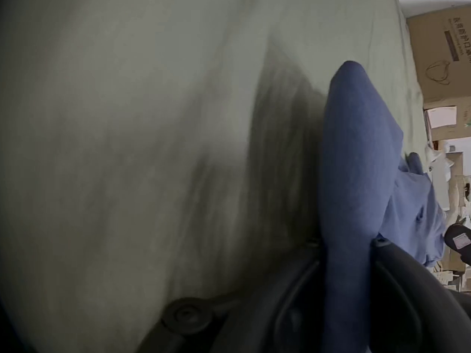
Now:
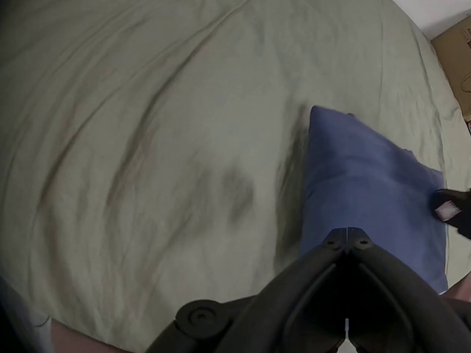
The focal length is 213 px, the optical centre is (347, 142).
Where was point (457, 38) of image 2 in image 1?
[435, 24]
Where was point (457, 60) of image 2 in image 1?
[428, 45]
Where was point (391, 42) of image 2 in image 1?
out of view
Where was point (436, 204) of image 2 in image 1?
moved
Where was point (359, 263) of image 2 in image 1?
on the gripper
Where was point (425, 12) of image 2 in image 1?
out of view
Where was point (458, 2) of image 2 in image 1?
out of view
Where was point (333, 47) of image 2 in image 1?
out of view
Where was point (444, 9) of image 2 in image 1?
out of view
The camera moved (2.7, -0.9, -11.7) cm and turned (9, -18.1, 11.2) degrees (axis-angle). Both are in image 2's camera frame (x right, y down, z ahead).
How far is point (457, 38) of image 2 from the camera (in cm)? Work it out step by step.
In image 1: (435, 24)
Lens distortion: too large to triangulate
Estimated depth: about 103.1 cm
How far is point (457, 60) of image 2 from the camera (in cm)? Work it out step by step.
In image 1: (428, 45)
Lens distortion: too large to triangulate
Estimated depth: about 100.0 cm
